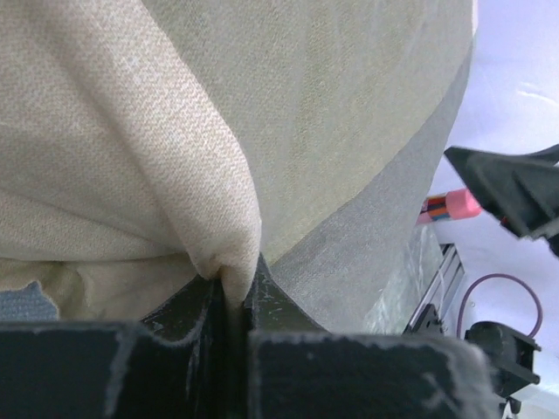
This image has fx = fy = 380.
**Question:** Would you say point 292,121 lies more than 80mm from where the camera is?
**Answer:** yes

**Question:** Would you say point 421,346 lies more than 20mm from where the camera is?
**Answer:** yes

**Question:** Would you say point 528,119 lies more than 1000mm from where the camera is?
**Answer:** no

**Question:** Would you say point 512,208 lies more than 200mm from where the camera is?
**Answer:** yes

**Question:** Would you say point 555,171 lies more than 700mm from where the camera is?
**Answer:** no

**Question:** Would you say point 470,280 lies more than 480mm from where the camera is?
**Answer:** yes

